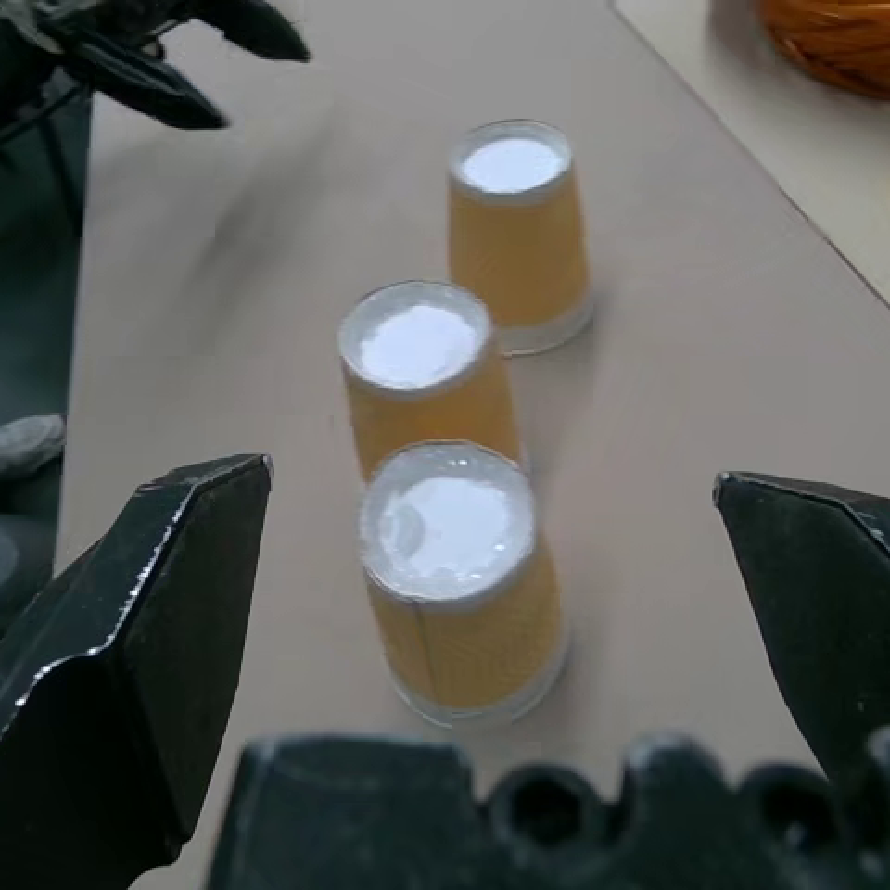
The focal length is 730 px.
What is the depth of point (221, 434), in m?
0.337
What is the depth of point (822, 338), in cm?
33.6
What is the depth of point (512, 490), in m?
0.207
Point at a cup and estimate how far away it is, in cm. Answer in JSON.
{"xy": [516, 227], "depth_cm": 30.0}
